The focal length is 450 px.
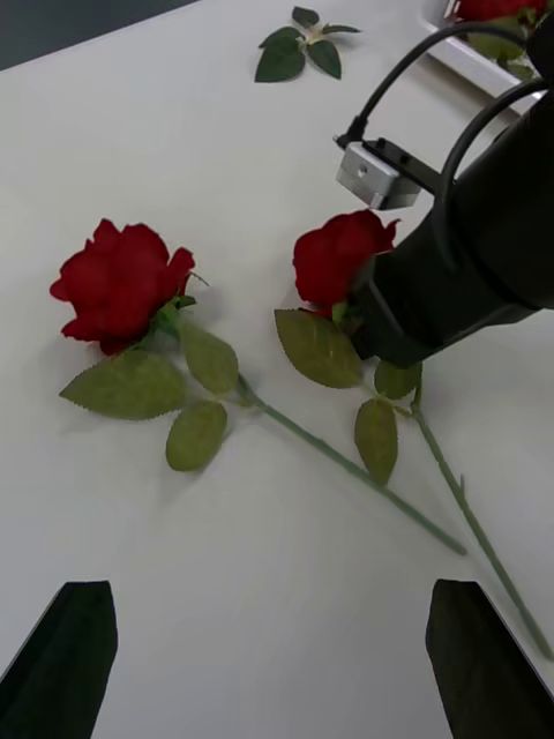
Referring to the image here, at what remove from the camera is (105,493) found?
271 millimetres

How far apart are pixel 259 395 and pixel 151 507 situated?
3.95 inches

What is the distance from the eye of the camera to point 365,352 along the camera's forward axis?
30.2 cm

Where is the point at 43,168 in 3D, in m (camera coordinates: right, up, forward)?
(-0.191, 0.167, 0.371)

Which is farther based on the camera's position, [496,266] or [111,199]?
[111,199]

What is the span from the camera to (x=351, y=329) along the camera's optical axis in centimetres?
30.8

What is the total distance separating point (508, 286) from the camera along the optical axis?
208 millimetres

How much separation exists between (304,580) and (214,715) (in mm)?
82

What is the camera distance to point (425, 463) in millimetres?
313

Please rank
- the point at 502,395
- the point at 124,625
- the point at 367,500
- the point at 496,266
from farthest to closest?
the point at 502,395 → the point at 367,500 → the point at 124,625 → the point at 496,266

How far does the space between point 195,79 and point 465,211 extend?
1.216 ft

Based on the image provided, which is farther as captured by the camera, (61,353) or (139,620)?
(61,353)

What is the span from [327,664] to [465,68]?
1.922 ft

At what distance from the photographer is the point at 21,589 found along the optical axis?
24.3 cm

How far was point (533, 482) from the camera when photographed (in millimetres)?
321

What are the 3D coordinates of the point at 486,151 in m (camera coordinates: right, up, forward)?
(0.096, 0.099, 0.202)

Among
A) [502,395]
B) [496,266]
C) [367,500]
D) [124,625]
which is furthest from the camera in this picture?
[502,395]

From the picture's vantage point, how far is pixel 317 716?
0.787 ft

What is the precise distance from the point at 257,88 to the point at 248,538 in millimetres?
435

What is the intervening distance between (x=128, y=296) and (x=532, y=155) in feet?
0.703

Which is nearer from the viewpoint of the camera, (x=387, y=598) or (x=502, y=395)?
(x=387, y=598)

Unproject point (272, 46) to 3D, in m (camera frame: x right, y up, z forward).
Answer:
(-0.002, 0.346, 0.479)

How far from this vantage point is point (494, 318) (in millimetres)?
223
